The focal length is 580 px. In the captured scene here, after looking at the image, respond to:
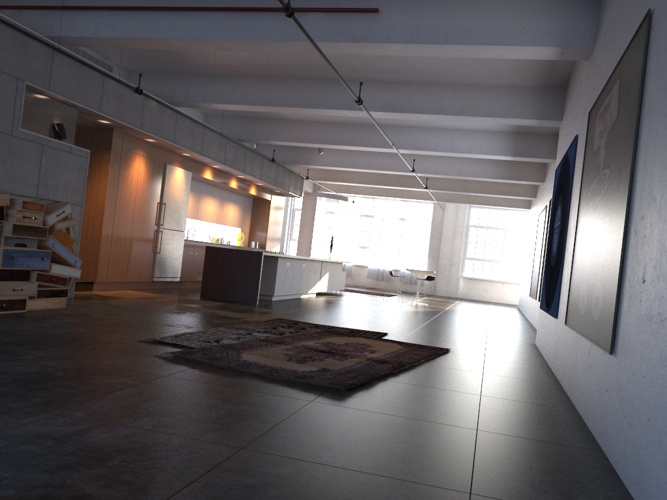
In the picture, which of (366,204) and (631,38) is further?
(366,204)

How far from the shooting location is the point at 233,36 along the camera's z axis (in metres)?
6.96

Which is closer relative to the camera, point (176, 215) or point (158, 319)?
point (158, 319)

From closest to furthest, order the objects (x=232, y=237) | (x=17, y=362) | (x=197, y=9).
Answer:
1. (x=17, y=362)
2. (x=197, y=9)
3. (x=232, y=237)

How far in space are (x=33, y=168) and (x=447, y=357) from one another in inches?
225

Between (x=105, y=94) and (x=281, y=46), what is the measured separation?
3192 mm

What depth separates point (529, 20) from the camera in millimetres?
6172

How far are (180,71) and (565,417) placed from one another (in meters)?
8.79

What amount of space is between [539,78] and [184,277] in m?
7.97

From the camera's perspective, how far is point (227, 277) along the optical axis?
1064 centimetres

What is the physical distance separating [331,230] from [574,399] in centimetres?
2021

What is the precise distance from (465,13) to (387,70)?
2.69 metres

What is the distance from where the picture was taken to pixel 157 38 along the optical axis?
7.20m

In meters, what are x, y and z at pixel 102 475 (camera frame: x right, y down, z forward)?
(-1.03, 0.86, 2.32)

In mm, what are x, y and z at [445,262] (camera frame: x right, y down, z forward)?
(3511, 4, 23236)

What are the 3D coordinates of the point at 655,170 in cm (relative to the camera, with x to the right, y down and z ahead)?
(155, -48, 301)

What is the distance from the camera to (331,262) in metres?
15.4

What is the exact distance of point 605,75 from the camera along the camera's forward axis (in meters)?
5.06

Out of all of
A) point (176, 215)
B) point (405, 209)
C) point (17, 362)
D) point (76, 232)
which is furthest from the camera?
point (405, 209)

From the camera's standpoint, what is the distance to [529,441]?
3521 millimetres

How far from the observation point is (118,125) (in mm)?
9201

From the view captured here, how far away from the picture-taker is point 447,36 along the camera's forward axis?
20.9 ft
